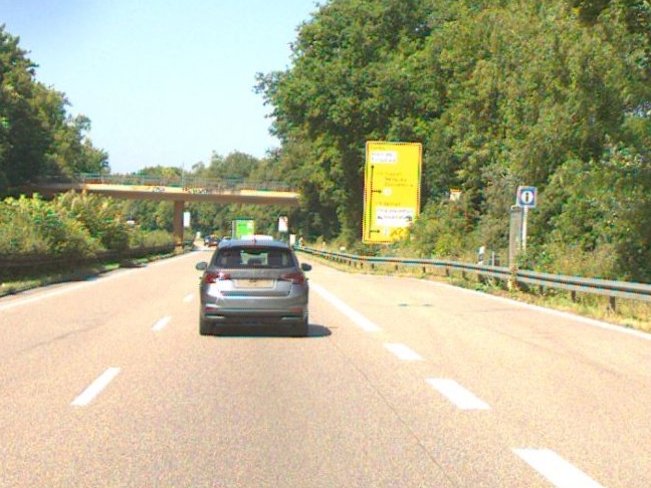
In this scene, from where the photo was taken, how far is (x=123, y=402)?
15.1 m

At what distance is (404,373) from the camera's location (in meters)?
18.7

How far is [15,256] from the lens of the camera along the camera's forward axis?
152 ft

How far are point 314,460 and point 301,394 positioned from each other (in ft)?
15.5

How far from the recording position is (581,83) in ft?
179

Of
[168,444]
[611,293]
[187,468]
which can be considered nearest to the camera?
[187,468]

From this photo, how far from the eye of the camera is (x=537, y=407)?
15109 mm

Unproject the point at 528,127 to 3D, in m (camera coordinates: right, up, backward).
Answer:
(6.74, 3.68, -53.77)

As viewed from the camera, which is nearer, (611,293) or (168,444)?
(168,444)

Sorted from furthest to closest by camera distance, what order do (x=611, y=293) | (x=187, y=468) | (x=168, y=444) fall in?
(x=611, y=293) > (x=168, y=444) > (x=187, y=468)

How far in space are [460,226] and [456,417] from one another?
187 ft

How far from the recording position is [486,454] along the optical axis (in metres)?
11.7

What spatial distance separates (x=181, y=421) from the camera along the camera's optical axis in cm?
1366

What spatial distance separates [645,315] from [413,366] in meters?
13.6

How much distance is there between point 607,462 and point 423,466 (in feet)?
4.55

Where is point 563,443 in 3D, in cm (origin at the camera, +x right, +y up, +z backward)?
(182, -146, -1249)

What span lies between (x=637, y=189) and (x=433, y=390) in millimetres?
21836

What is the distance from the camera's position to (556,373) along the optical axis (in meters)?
18.6

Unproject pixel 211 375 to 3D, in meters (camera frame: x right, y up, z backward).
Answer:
(-1.28, -1.41, -18.27)

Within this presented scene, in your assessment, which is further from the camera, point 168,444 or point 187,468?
point 168,444

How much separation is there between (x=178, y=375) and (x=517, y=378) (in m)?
3.81

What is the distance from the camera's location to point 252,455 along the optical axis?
1158cm
